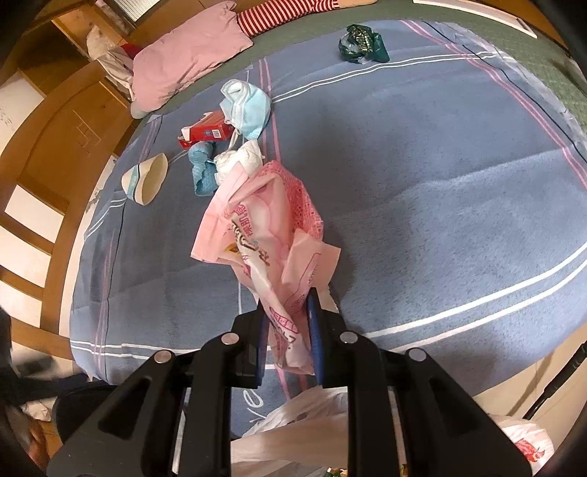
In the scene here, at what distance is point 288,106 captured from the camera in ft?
0.853

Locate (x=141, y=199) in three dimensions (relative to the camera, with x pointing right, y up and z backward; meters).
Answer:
(-0.237, 0.062, -0.300)

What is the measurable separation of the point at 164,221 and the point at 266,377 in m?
0.236

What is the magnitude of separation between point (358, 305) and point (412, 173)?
110 mm

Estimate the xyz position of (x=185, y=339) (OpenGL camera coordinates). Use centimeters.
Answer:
(-9.8, -9.3, -17.8)

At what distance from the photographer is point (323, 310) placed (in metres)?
0.093

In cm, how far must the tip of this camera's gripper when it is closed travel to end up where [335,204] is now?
8.3

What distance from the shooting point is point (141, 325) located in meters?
0.210

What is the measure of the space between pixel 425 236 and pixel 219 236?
0.138 meters

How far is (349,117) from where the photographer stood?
208 mm

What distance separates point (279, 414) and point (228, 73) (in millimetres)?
677

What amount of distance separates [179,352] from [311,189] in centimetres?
19.3

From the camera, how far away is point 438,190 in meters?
0.140

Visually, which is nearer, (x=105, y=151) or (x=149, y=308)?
(x=149, y=308)

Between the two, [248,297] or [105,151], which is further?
[105,151]

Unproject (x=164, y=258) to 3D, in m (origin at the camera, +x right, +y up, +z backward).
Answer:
(-0.149, -0.024, -0.237)

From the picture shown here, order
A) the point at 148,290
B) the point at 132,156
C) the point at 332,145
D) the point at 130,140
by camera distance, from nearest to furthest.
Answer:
the point at 332,145, the point at 148,290, the point at 132,156, the point at 130,140

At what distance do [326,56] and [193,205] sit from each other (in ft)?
1.099

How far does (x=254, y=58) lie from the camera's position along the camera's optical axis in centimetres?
45.0

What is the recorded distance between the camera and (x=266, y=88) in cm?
31.5

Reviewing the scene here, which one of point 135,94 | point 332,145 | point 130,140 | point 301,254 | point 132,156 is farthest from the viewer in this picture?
point 130,140

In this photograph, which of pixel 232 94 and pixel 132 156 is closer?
pixel 232 94

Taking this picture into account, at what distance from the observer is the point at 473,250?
11.4cm

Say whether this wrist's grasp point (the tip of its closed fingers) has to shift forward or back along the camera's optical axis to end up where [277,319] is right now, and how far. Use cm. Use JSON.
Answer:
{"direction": "back", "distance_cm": 3.2}

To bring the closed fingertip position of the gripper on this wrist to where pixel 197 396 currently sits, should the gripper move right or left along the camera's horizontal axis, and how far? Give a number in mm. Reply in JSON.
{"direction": "left", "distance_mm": 27}

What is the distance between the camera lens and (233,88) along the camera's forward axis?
23.1 cm

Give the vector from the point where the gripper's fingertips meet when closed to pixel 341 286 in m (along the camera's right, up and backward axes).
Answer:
(0.032, 0.005, -0.015)
